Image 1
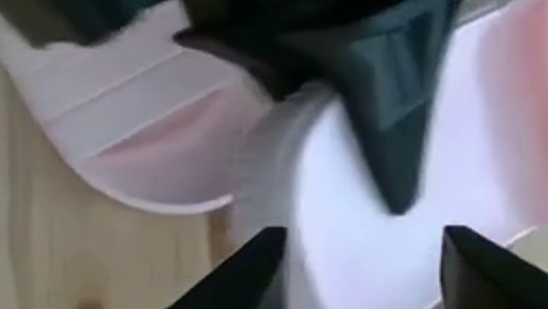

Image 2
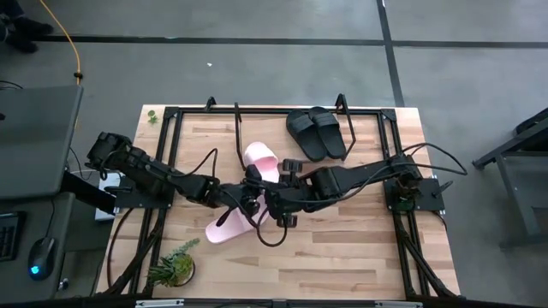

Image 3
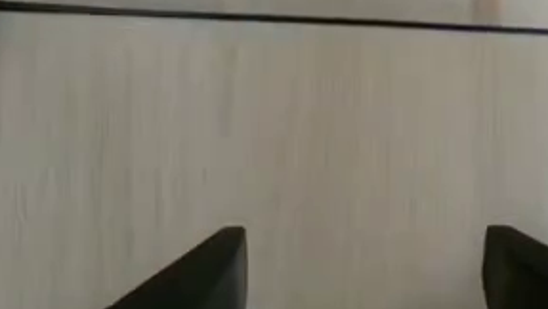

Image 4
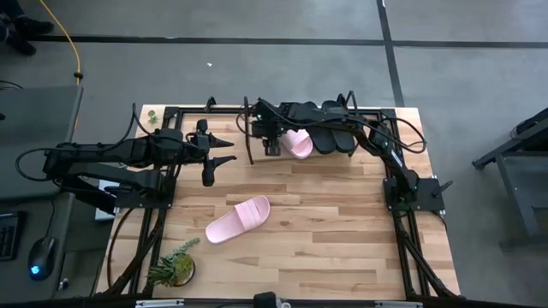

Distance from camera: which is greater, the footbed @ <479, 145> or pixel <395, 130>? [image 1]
footbed @ <479, 145>

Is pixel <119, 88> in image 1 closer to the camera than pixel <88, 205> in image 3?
no

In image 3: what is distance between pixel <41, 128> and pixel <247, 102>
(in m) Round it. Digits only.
0.06

